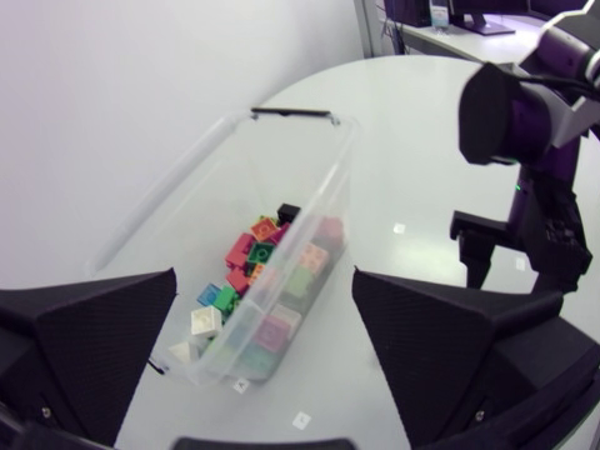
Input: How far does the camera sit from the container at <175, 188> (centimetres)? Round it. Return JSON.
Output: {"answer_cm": 30}
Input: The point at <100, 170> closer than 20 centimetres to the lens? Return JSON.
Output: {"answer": false}
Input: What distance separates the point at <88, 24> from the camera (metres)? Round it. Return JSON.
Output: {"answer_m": 0.30}
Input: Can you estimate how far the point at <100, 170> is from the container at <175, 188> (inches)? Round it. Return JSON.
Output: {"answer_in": 11}
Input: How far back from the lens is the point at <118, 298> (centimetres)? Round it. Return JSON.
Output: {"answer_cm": 6}
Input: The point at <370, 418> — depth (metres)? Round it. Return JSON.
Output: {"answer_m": 0.25}
